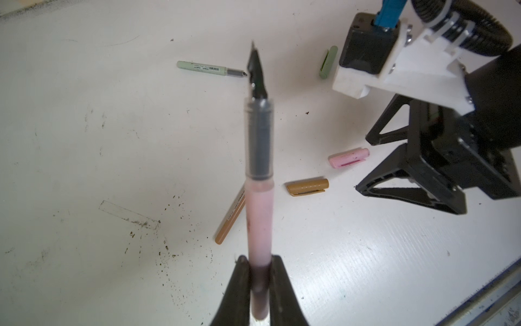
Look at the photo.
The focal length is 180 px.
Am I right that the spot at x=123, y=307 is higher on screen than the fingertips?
No.
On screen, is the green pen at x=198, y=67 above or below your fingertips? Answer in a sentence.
The green pen at x=198, y=67 appears above the fingertips in the picture.
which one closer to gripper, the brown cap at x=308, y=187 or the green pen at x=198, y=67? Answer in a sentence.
It's the brown cap.
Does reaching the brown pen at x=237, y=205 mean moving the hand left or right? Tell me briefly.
Looks like left.
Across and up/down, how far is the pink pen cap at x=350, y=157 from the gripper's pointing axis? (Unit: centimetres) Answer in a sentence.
The sideways and vertical offset from the gripper's axis to the pink pen cap at x=350, y=157 is 13.1 cm right and 2.6 cm down.
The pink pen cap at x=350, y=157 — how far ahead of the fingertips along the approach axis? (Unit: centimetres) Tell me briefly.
The pink pen cap at x=350, y=157: 17.6 cm.
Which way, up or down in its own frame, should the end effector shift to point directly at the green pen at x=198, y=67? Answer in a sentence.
In gripper coordinates, pointing straight at the green pen at x=198, y=67 requires the gripper to move up.
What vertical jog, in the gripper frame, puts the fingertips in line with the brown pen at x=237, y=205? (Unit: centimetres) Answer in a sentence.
For the arm to point straight at the brown pen at x=237, y=205, its up/down shift in the gripper frame is 7.1 cm down.
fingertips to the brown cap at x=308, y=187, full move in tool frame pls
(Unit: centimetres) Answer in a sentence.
In the tool frame, the offset from the fingertips to the brown cap at x=308, y=187 is 6.6 cm right, 5.2 cm down and 14.5 cm forward.
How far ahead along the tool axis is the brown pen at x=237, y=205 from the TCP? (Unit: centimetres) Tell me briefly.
Approximately 13.2 cm.
